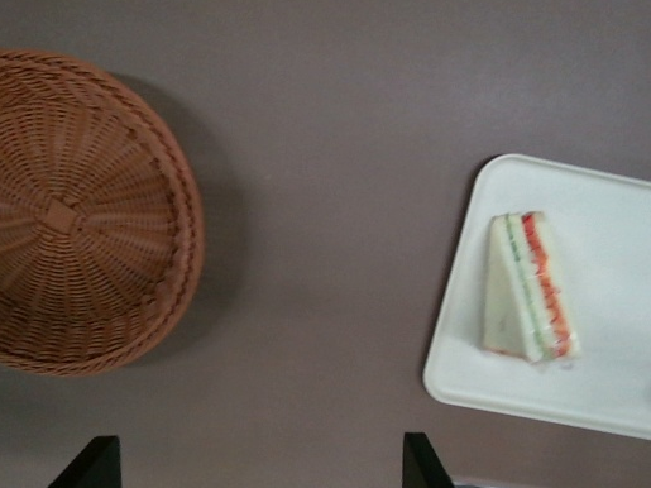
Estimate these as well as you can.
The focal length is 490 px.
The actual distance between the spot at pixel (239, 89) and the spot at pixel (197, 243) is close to fifteen centimetres.
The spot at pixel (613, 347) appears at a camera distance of fifty centimetres.
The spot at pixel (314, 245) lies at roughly forty-nine centimetres from the camera.
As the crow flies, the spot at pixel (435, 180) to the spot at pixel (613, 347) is twenty-six centimetres.
